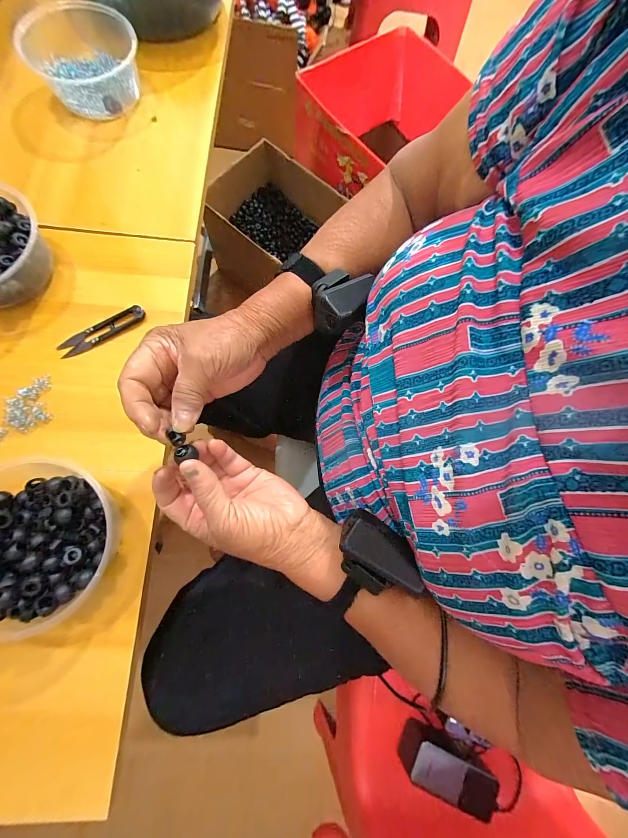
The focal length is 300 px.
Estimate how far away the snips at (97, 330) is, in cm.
35.0
